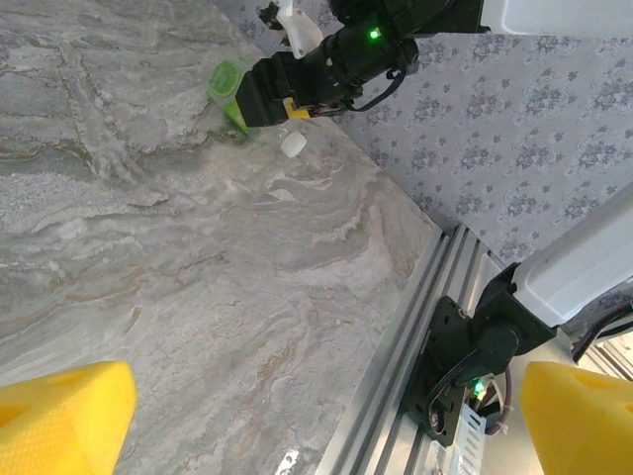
Could you estimate how far the metal rail at [397, 346] is from the camera? I need it in centimetres.
45.4 cm
ok so the white cap at [293, 144] and the marble table at [198, 276], which one is further away from the camera in this shot
The white cap
Which one is farther, camera-wise: the spot at pixel [61, 234] or the green-labelled bottle at [226, 87]?
The green-labelled bottle at [226, 87]
Guess how far the spot at pixel [307, 445] is from the lens. I need it in centimetres.
32.9 cm
